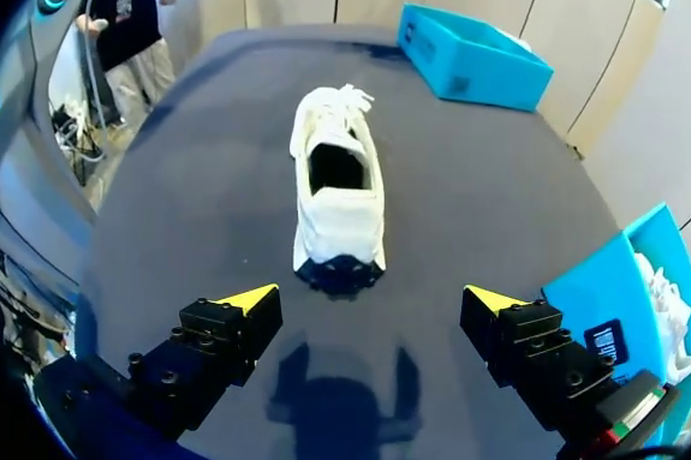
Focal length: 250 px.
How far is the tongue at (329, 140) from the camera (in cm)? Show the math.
Real size ≈ 4.7 cm
Opposite edges: (309, 139), (362, 144)
Apparent size = √((362 - 309)² + (144 - 139)²) = 53 px
Distance = focal length × real size / apparent size = 250 × 4.7 / 53 = 22.2 cm
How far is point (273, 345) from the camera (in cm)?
19.2
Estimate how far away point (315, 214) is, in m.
0.168
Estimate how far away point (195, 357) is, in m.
0.050
